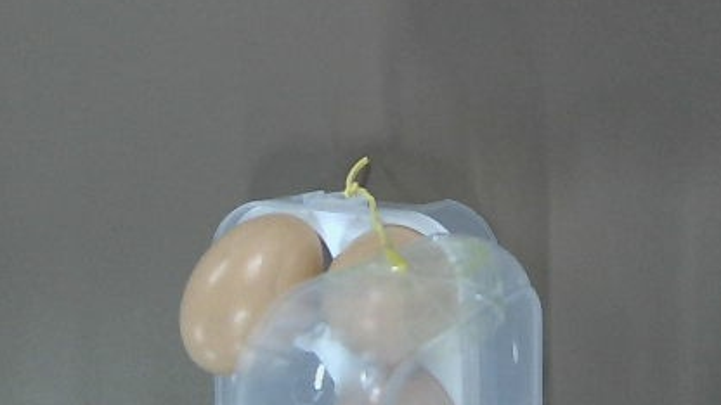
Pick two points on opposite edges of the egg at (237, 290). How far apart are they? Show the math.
Physical size: about 5.7 cm
Edge pixels: (186, 349), (301, 220)
Apparent size = sqrt((301 - 186)^2 + (349 - 220)^2) = 173 px
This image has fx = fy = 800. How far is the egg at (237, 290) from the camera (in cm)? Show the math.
Distance = focal length * physical size / apparent size = 800 * 5.7 / 173 = 26.4 cm
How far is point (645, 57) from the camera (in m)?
0.258
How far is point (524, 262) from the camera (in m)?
0.280
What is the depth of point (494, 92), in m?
0.282
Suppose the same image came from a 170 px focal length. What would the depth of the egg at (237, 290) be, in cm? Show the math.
Distance = focal length * physical size / apparent size = 170 * 5.7 / 173 = 5.6 cm
